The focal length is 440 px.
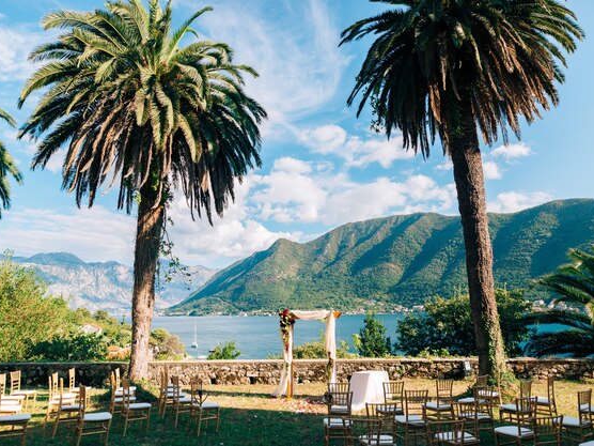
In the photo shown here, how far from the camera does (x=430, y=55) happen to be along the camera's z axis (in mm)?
11585

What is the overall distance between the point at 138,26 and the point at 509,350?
19.3 metres

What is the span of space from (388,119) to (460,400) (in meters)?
8.41

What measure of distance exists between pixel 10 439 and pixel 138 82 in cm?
992

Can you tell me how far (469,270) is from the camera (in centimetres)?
1214

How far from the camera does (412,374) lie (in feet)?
54.1

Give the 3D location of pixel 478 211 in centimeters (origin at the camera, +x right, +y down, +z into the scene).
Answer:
(497, -32, 1216)

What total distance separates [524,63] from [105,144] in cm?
1214

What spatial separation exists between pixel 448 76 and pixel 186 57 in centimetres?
807

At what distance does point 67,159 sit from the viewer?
13.2 meters

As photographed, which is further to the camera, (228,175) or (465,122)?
(228,175)

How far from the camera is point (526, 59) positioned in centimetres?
1240

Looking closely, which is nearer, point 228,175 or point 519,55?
point 519,55

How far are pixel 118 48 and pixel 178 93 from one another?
7.31 ft

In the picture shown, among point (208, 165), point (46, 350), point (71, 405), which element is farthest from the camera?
point (46, 350)

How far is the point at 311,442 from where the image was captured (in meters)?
8.55

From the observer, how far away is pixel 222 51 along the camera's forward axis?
48.5 ft

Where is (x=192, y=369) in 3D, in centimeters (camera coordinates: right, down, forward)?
(-387, 544, 1655)

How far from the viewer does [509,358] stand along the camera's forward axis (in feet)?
52.5

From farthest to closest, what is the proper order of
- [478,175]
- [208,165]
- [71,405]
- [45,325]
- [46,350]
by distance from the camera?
[45,325]
[46,350]
[208,165]
[478,175]
[71,405]

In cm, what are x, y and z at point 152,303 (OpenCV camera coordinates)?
(-452, 250, 1391)

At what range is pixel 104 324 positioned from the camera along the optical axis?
52.4m

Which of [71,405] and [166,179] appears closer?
[71,405]
